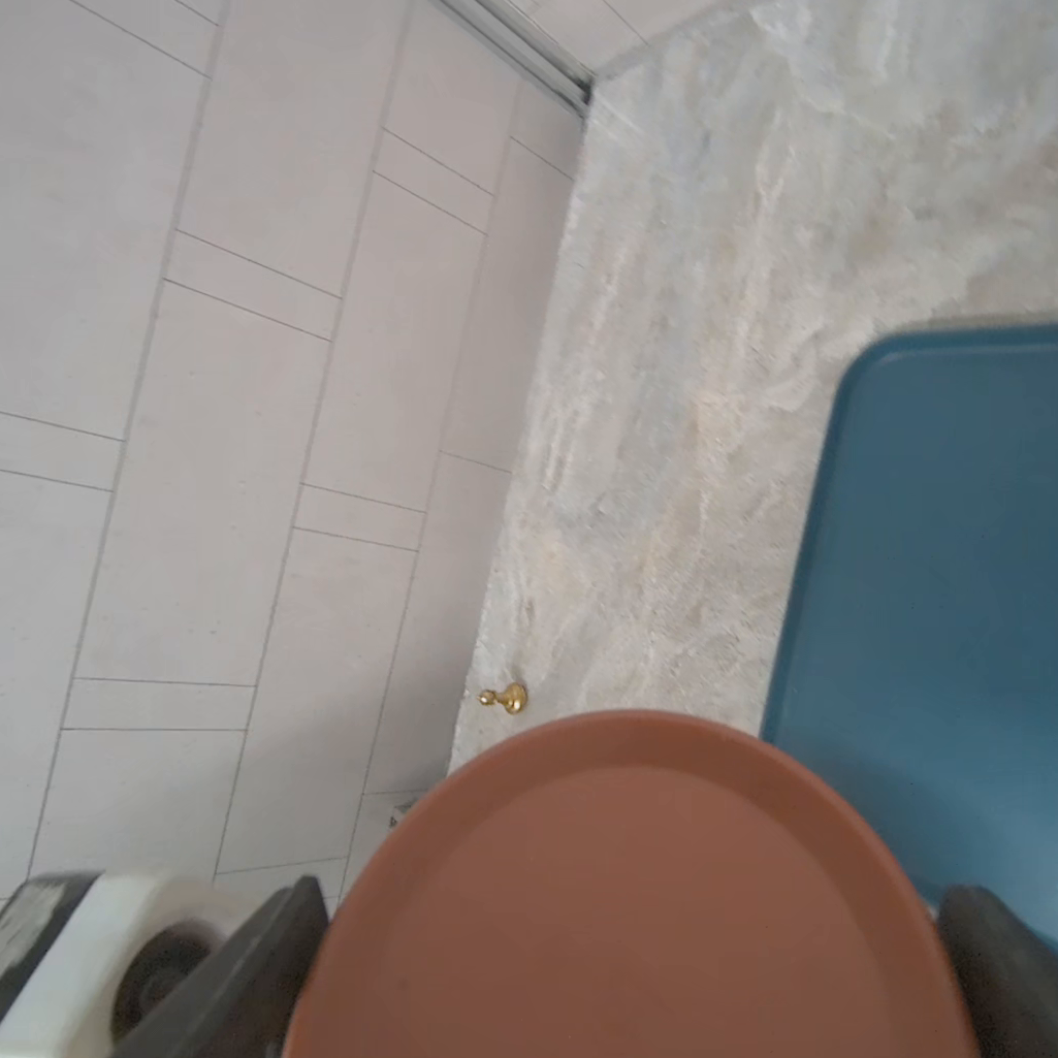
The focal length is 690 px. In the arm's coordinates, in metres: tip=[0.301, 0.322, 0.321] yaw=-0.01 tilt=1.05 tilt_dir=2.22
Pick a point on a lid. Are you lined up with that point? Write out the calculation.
Lid: pixel (635, 917)
Going straight down, the gripper lands at: (631, 921)
Error right in the picture ≈ 0.008 m
Error up in the picture ≈ 0.002 m
Picture right, in the arm's axes = (cos(yaw), sin(yaw)) = (cos(-0.01), sin(-0.01)) = (1.000, -0.010)
Picture up, in the arm's axes = (-sin(yaw), cos(yaw)) = (0.010, 1.000)
Move = error right × picture right + error up × picture up = 0.008 × (1.000, -0.010) + 0.002 × (0.010, 1.000) = (0.008, 0.002) m
New position = tip + move = (0.301, 0.322) + (0.008, 0.002) = (0.309, 0.324) m
Distance to move = √(0.008² + 0.002²) = 0.008 m
Lined up (within 0.02 m)? 0.008 < 0.02, so yes
